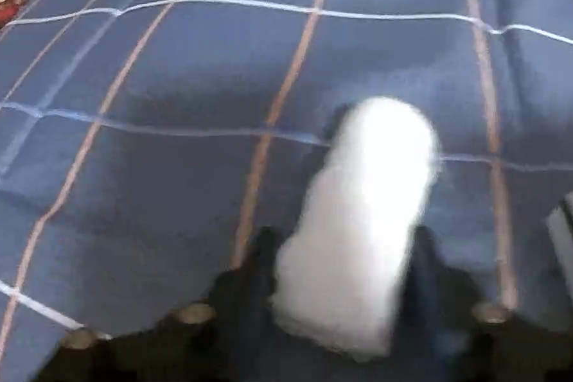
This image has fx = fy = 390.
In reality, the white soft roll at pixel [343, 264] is three centimetres wide.
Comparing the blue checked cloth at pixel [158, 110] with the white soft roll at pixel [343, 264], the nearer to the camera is the white soft roll.
